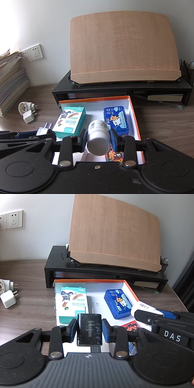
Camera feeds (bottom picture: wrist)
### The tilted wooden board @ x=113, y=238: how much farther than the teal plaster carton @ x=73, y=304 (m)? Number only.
0.088

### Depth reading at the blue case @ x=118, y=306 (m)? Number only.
0.294

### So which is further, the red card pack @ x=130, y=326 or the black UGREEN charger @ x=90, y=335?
red card pack

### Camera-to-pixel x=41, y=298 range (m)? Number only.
0.297

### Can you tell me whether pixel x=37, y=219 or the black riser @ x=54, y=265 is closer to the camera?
black riser @ x=54, y=265

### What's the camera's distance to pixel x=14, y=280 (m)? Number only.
0.325

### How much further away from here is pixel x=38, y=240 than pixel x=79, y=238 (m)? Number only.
0.091

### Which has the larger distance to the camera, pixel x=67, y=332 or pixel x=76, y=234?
pixel x=76, y=234

